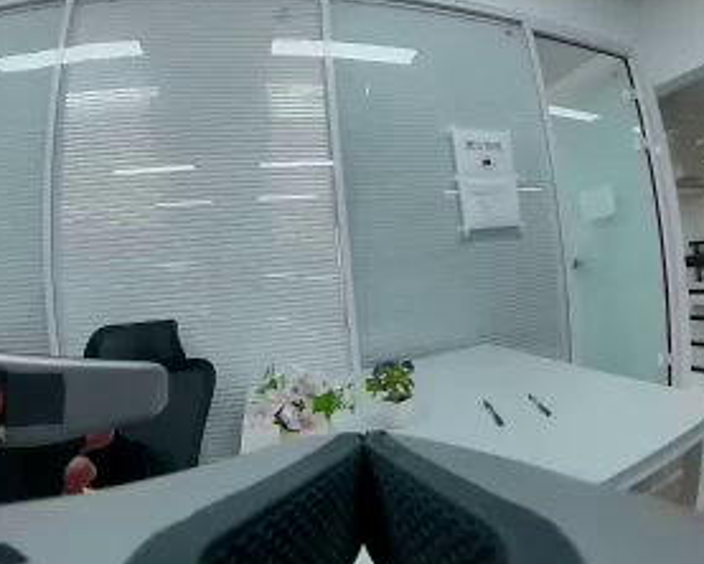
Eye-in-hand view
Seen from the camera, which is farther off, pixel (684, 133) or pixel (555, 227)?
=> Pixel (684, 133)
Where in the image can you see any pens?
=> (496, 417)
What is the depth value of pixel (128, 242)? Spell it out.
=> One hundred twenty-seven centimetres
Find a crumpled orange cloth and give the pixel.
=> No crumpled orange cloth in view
